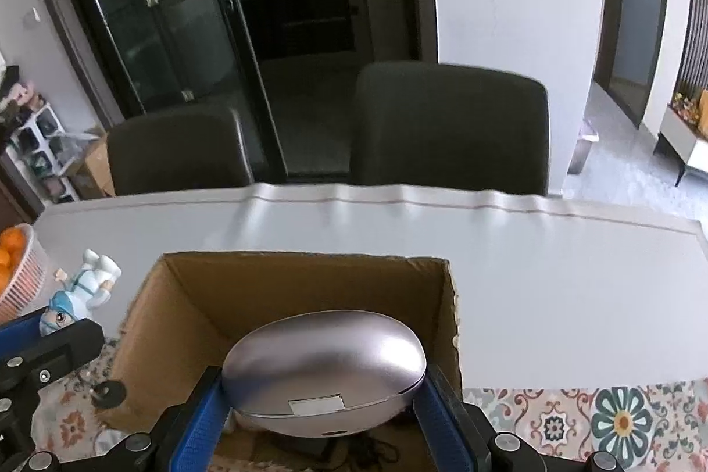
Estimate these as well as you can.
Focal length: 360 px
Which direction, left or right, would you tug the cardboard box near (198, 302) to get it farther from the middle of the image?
left
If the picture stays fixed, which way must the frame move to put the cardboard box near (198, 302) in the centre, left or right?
left
